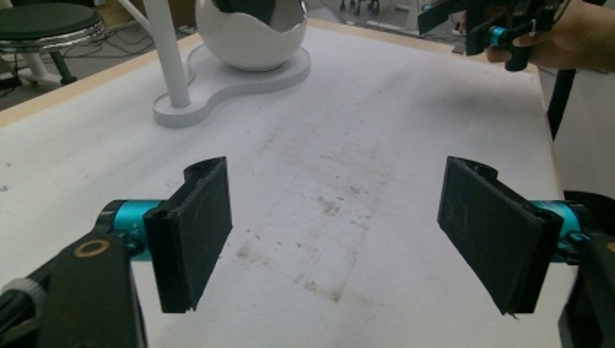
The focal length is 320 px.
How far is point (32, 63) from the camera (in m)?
1.555
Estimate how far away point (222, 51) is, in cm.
36.9
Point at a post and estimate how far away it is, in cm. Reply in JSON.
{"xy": [168, 55], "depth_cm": 30.0}
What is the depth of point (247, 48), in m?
0.357
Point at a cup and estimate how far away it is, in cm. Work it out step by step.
Pixel: (250, 34)
Edge pixels: (200, 35), (303, 35)
Apparent size = 303 − 200 = 103 px
True size ≈ 12.1 cm
Distance = focal length × true size / apparent size = 320 × 12.1 / 103 = 37.6 cm
